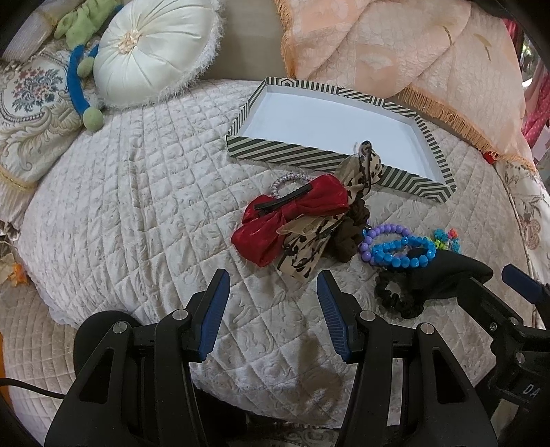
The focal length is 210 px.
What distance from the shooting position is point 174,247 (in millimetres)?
198

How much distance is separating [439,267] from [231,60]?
2.045ft

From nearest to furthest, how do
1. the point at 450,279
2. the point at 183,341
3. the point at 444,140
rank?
1. the point at 183,341
2. the point at 450,279
3. the point at 444,140

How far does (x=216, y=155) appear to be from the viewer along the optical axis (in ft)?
0.91

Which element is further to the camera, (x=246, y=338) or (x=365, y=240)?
(x=365, y=240)

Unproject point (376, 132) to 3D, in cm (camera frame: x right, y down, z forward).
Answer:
(18.6, -16.4, 31.8)

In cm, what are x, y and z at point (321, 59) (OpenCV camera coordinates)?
(11.1, -37.1, 35.9)

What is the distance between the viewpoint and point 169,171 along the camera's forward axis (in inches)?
10.29

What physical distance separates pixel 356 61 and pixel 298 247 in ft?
1.53

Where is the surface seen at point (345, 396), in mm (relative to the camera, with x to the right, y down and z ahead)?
(63, 147, 129)

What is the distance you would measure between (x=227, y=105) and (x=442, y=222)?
0.42m

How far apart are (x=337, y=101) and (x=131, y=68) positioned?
0.47m

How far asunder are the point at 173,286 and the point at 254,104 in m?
0.31

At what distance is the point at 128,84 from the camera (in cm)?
31.9

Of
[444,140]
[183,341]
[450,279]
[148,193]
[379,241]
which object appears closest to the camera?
[183,341]

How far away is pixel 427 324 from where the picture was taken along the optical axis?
6.2 centimetres

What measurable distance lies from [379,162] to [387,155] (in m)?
0.15

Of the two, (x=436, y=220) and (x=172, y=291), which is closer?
(x=172, y=291)

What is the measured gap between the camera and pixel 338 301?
0.09 meters

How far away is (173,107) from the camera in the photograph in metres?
0.36

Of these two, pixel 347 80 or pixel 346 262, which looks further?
pixel 347 80

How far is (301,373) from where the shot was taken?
0.477 ft

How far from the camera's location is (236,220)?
0.22 metres
